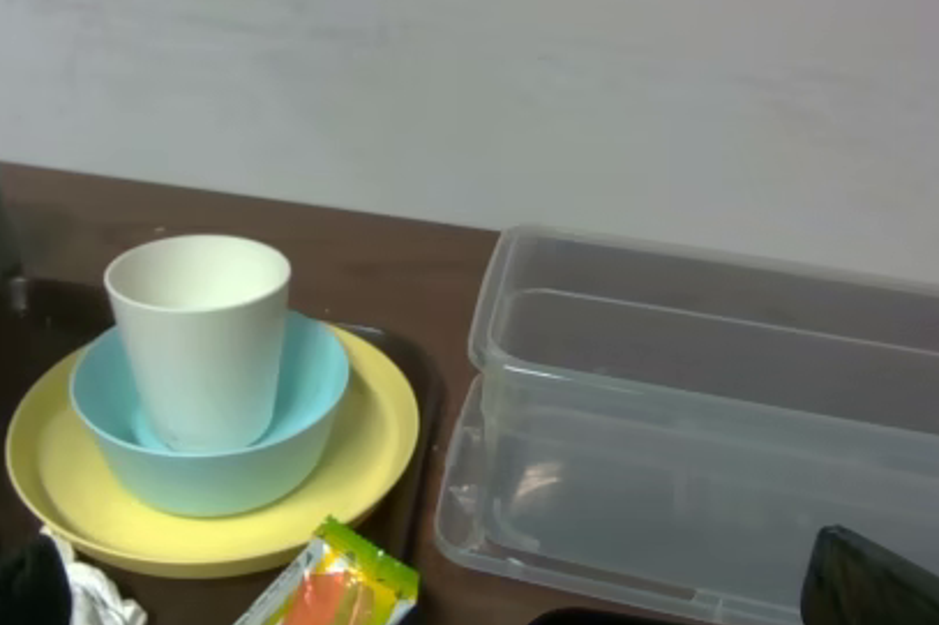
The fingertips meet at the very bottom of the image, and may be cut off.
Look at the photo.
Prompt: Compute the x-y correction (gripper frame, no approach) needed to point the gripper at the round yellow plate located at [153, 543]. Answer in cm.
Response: left: 10.9 and down: 13.4

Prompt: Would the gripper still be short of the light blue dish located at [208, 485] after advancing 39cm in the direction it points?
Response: No.

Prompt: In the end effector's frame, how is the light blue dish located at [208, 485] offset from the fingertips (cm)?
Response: left: 8.6, down: 11.3 and forward: 17.5

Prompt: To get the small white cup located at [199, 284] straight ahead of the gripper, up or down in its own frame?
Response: down

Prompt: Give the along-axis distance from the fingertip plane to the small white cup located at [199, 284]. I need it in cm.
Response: 24.9

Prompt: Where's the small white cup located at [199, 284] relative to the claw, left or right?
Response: left

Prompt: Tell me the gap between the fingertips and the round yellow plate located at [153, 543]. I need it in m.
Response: 0.239

